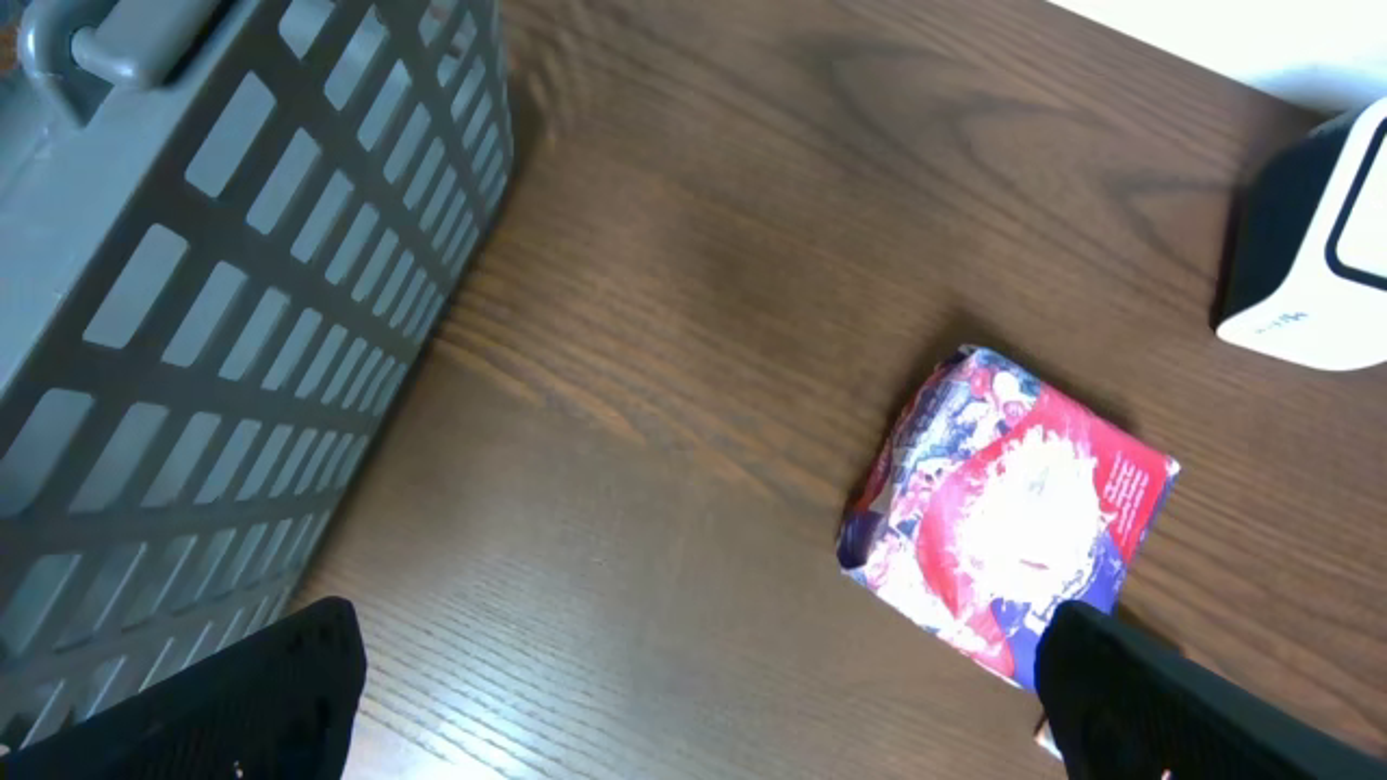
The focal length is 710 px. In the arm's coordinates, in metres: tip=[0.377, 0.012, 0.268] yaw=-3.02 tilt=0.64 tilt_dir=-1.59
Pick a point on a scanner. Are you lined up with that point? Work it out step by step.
Scanner: pixel (1323, 248)
Spot straight below the gripper: (640, 549)
Gap right in the image ≈ 0.339 m
Gap up in the image ≈ 0.152 m
Image right, in the arm's axes = (cos(yaw), sin(yaw)) = (cos(-3.02), sin(-3.02)) = (-0.993, -0.121)
Image up, in the arm's axes = (-sin(yaw), cos(yaw)) = (0.121, -0.993)
Move = gap right × image right + gap up × image up = 0.339 × (-0.993, -0.121) + 0.152 × (0.121, -0.993) = (-0.318, -0.192) m
Goal = tip + move = (0.377, 0.012) + (-0.318, -0.192) = (0.059, -0.180) m
Length of the move = √((-0.318)² + (-0.192)²) = 0.371 m
Lined up (within 0.02 m)? 0.371 ≥ 0.02, so no
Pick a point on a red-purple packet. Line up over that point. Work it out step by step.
Red-purple packet: pixel (1008, 521)
Spot straight below the gripper: (640, 549)
Gap right in the image ≈ 0.166 m
Gap up in the image ≈ 0.016 m
Image right, in the arm's axes = (cos(yaw), sin(yaw)) = (cos(-3.02), sin(-3.02)) = (-0.993, -0.121)
Image up, in the arm's axes = (-sin(yaw), cos(yaw)) = (0.121, -0.993)
Move = gap right × image right + gap up × image up = 0.166 × (-0.993, -0.121) + 0.016 × (0.121, -0.993) = (-0.163, -0.036) m
Goal = tip + move = (0.377, 0.012) + (-0.163, -0.036) = (0.214, -0.024) m
Length of the move = √((-0.163)² + (-0.036)²) = 0.167 m
Lined up already (within 0.02 m)? 0.167 ≥ 0.02, so no
